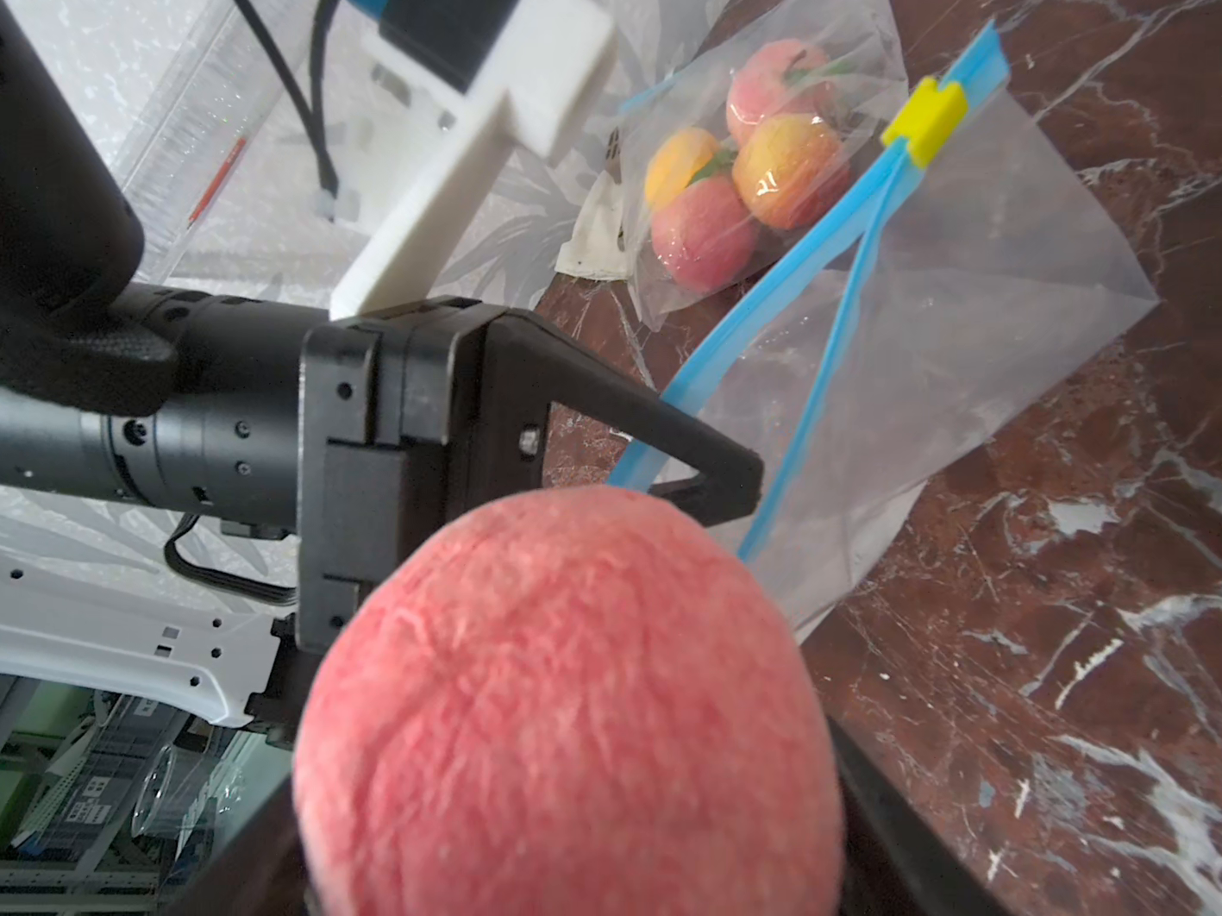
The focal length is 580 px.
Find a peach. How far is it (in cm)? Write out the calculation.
Pixel: (705, 235)
Opposite edges: (681, 193), (729, 282)
Apparent size = √((729 − 681)² + (282 − 193)²) = 101 px
True size ≈ 6.8 cm
Distance = focal length × true size ÷ apparent size = 580 × 6.8 ÷ 101 = 39.0 cm
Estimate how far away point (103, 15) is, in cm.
50.9
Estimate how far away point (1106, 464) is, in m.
0.233
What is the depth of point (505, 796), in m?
0.055
